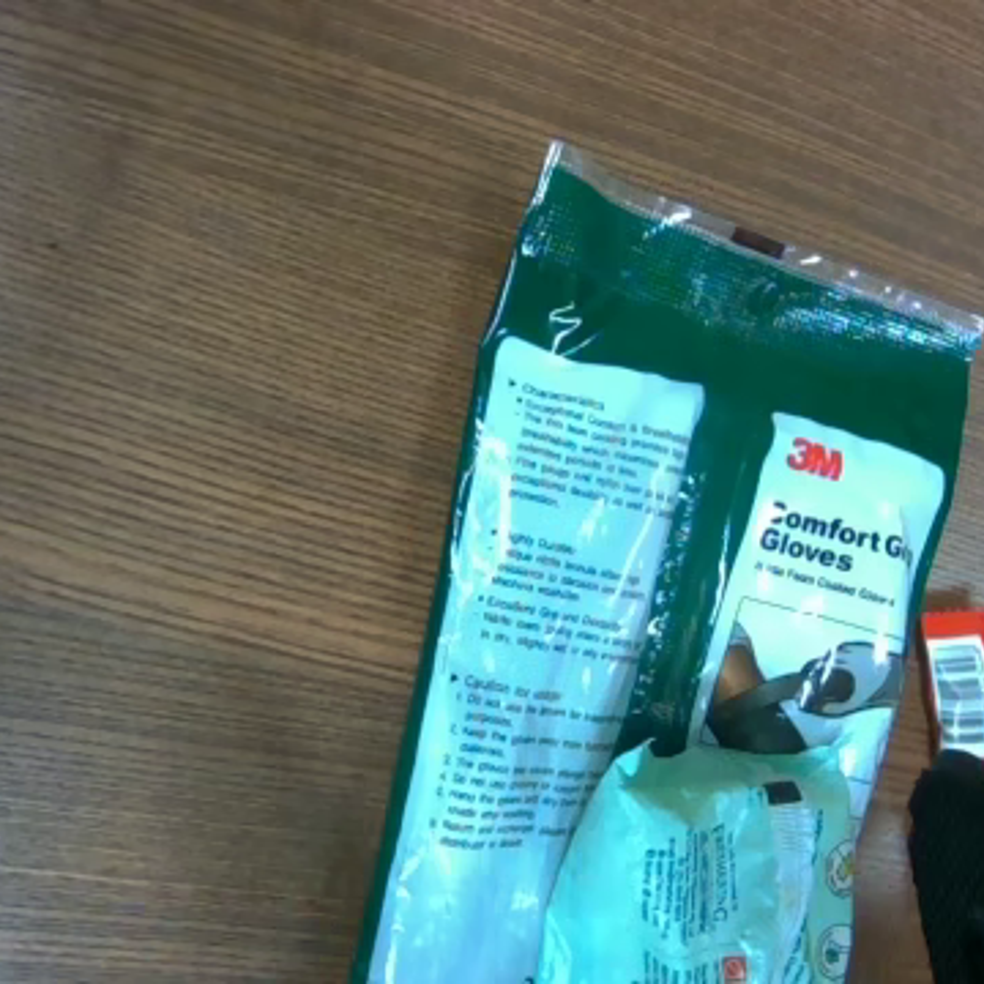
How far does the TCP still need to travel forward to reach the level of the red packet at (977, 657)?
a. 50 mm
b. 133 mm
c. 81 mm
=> b
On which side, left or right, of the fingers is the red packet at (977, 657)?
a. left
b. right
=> b
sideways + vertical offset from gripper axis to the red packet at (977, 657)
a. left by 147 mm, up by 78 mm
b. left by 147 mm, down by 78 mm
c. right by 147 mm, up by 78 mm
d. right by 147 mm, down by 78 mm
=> d
